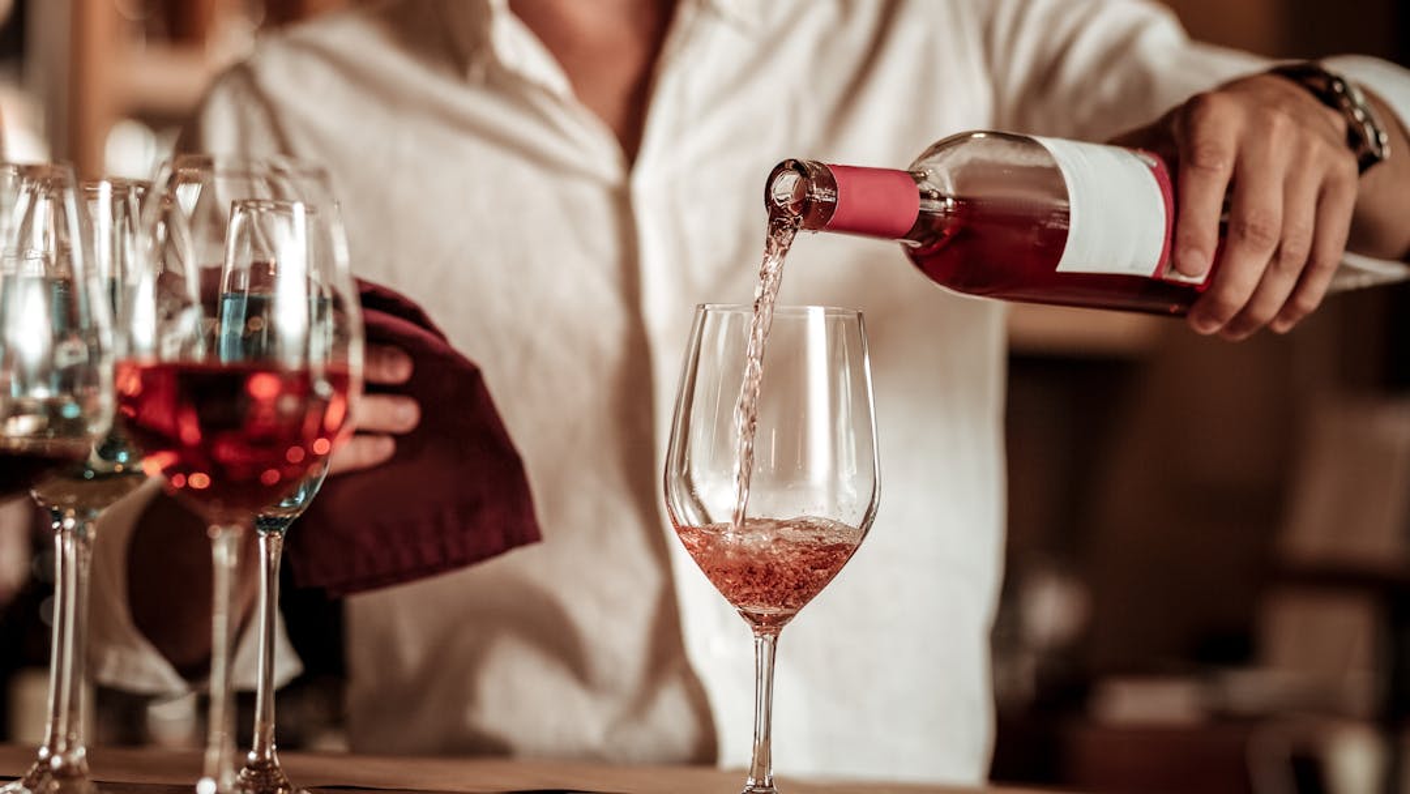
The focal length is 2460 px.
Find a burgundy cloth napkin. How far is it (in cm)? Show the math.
Position in the image: (421, 479)
Endpoints: (384, 584), (457, 353)
Size in the image = √((457 − 384)² + (584 − 353)²) = 242 px
Actual size ≈ 11.4 cm
Distance = focal length × actual size ÷ size in the image = 2460 × 11.4 ÷ 242 = 115.9 cm
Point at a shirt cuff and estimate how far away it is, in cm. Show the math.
Position in the image: (128, 641)
Endpoints: (92, 563), (252, 687)
Size in the image = √((252 − 92)² + (687 − 563)²) = 202 px
Actual size ≈ 10.9 cm
Distance = focal length × actual size ÷ size in the image = 2460 × 10.9 ÷ 202 = 132.7 cm
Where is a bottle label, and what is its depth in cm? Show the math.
Position in the image: (1115, 210)
Endpoints: (1080, 142), (1149, 277)
Size in the image = √((1149 − 1080)² + (277 − 142)²) = 152 px
Actual size ≈ 6.7 cm
Distance = focal length × actual size ÷ size in the image = 2460 × 6.7 ÷ 152 = 108.4 cm
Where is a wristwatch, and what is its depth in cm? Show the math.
Position in the image: (1344, 105)
Endpoints: (1300, 64), (1388, 156)
Size in the image = √((1388 − 1300)² + (156 − 64)²) = 127 px
Actual size ≈ 6.0 cm
Distance = focal length × actual size ÷ size in the image = 2460 × 6.0 ÷ 127 = 116.2 cm
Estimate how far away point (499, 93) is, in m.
1.438
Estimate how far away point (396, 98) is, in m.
1.465
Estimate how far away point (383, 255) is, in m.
1.422
